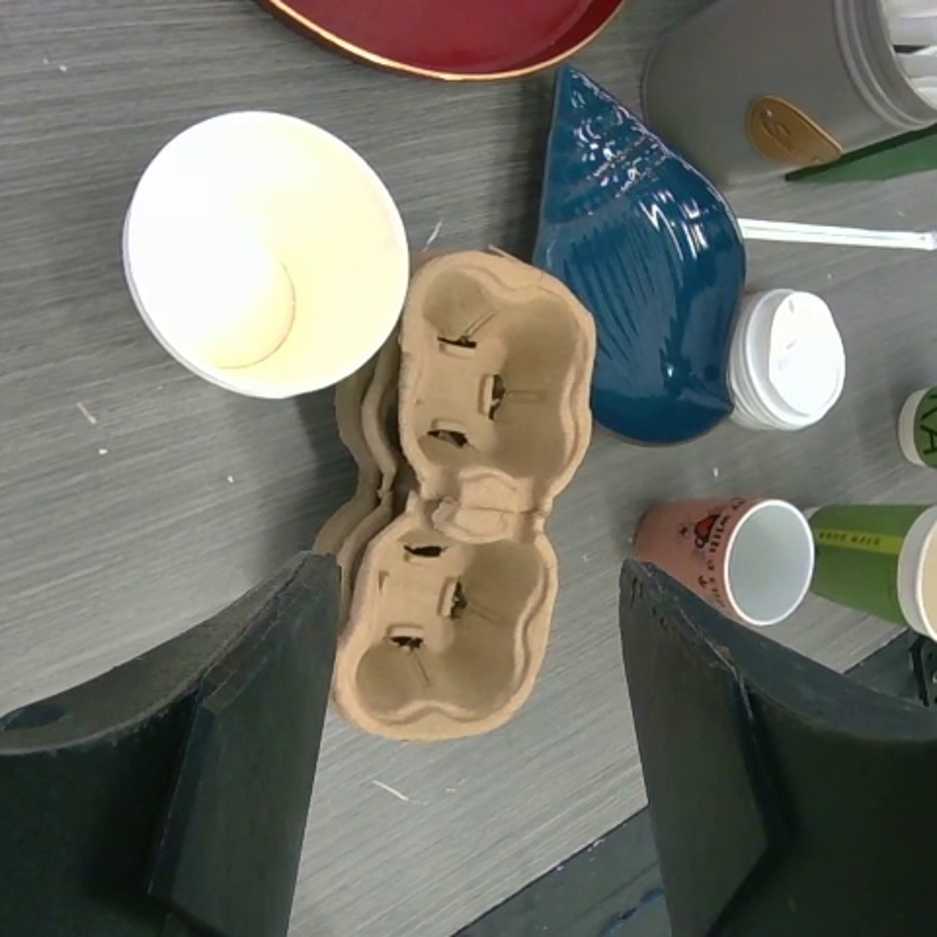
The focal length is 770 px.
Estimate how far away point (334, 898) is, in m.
0.40
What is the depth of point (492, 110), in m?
0.41
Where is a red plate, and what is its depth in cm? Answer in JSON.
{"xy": [459, 40], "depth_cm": 39.6}
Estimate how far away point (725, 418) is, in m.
0.46
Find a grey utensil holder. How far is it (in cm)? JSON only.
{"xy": [762, 88], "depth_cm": 38.9}
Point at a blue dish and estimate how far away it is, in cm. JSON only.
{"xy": [637, 233], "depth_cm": 43.7}
